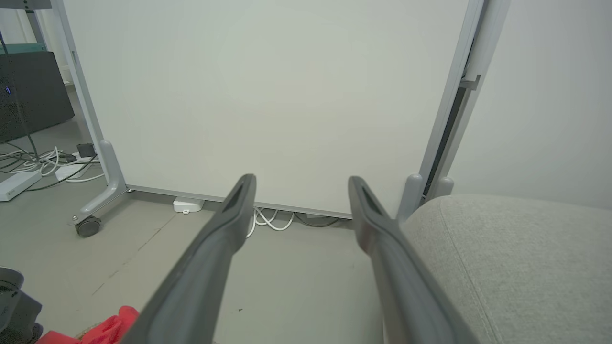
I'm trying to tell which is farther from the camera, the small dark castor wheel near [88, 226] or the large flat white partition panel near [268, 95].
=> the small dark castor wheel
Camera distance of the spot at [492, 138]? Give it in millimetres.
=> about 554 millimetres
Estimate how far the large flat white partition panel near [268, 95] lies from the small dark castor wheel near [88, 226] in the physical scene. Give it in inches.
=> about 26.5 inches
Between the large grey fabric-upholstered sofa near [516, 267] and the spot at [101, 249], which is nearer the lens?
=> the large grey fabric-upholstered sofa near [516, 267]
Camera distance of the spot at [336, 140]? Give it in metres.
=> about 0.620 metres
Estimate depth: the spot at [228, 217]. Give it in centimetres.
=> about 8.1 centimetres
